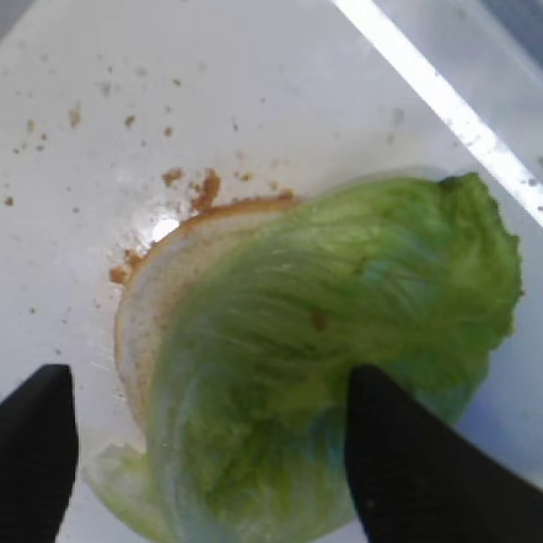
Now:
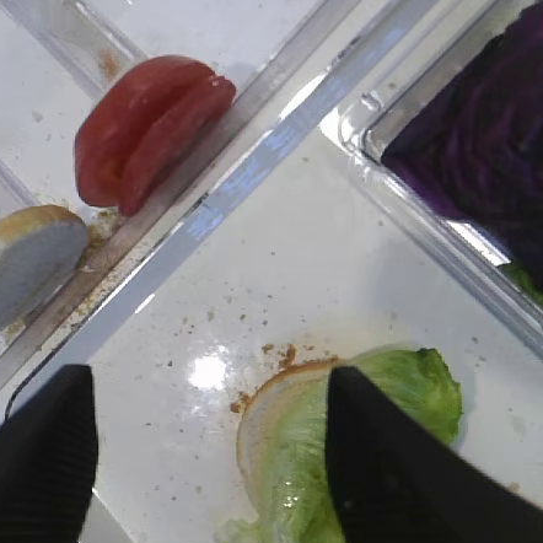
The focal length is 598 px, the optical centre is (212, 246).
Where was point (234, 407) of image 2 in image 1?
[116, 275]
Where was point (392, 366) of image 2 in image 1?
[392, 206]
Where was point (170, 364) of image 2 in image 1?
[9, 202]
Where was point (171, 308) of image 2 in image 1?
[7, 105]
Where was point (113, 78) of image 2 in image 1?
out of view
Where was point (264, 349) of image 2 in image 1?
[167, 179]
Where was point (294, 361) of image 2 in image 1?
[216, 200]
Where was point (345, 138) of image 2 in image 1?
out of view
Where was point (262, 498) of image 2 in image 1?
[151, 423]
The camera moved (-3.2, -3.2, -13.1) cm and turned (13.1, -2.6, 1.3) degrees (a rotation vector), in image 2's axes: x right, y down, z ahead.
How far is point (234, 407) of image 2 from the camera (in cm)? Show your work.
In image 1: (116, 275)
Lens distortion: small
With the camera's turn undone = (116, 275) rotated by (-13.1, 2.6, -1.3) degrees = (143, 417)
Disparity in x = 143 - 234 = -91 px
Pixels from centre = 143 - 212 = -69 px
Depth = (focal length * move right - pixels from centre * move ahead) / disparity = (598 * (-3.2) - (-69) * (-13.1)) / (-91) = (-1913.6 - 903.9) / (-91) = -2817.5 / (-91) = 31.0 cm
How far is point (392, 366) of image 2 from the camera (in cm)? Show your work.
In image 1: (392, 206)
Lens distortion: small
With the camera's turn undone = (392, 206) rotated by (-13.1, 2.6, -1.3) degrees = (425, 340)
Disparity in x = 425 - 392 = 33 px
Pixels from centre = 425 - 212 = 213 px
Depth = (focal length * move right - pixels from centre * move ahead) / disparity = (598 * (-3.2) - 213 * (-13.1)) / 33 = (-1913.6 - (-2790.3)) / 33 = 876.7 / 33 = 26.6 cm
